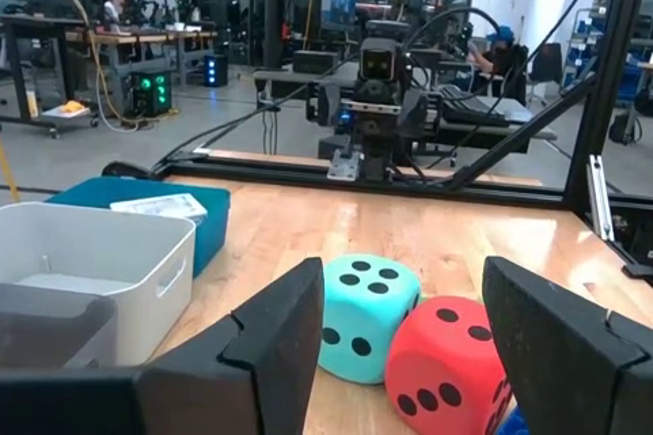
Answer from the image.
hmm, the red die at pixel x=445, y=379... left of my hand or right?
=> right
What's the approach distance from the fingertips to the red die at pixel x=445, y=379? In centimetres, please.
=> 13
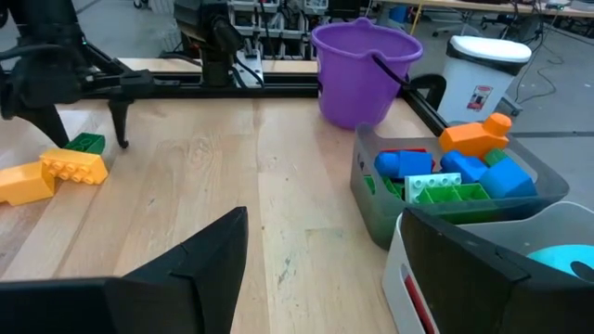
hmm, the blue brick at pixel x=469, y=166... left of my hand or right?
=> right
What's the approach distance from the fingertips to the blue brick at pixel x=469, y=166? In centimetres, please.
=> 21
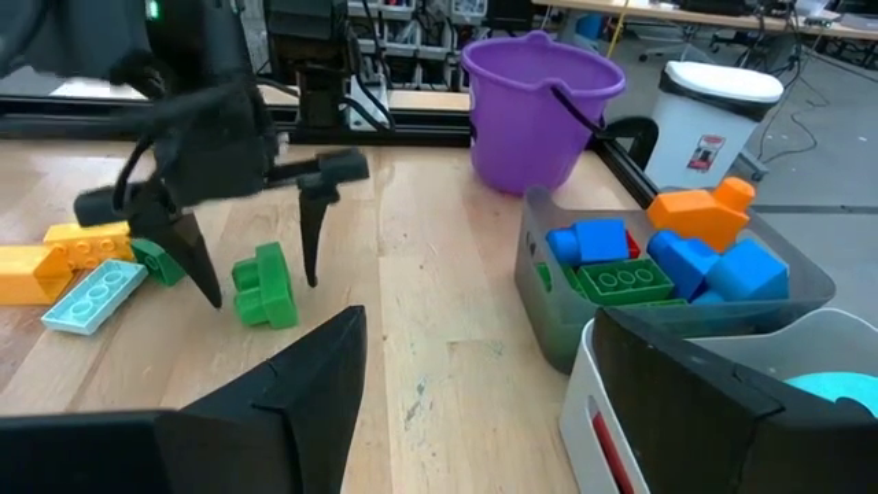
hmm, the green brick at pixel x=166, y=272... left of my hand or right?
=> left
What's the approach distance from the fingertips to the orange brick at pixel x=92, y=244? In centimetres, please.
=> 22
